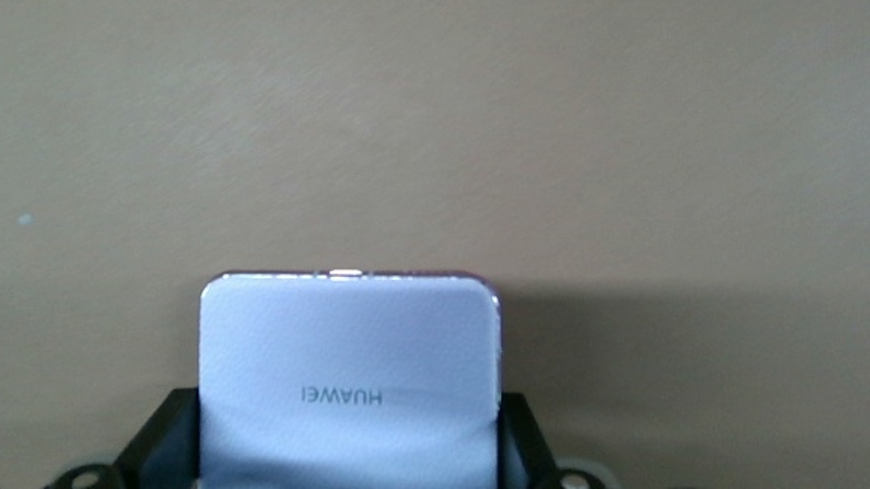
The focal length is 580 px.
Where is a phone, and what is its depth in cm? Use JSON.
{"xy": [349, 387], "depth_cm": 13.6}
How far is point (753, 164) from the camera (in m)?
0.161
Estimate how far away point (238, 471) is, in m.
0.136
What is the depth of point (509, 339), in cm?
16.1
